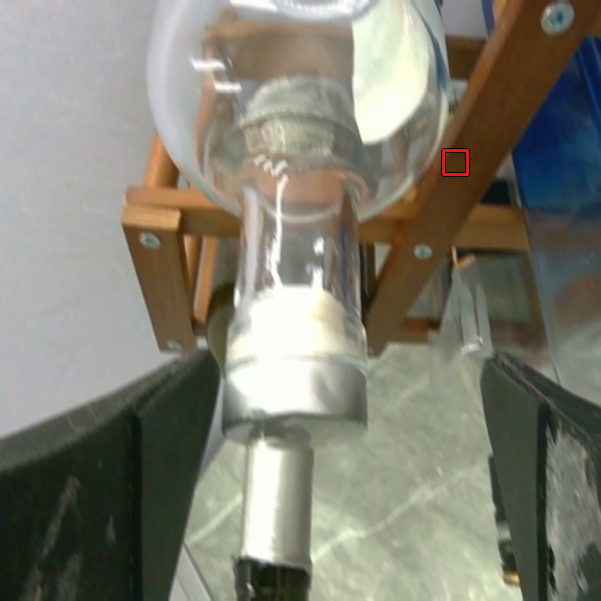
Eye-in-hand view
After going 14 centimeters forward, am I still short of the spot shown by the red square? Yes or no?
no
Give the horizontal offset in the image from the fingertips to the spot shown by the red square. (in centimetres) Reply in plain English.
Just about 3 centimeters to the right.
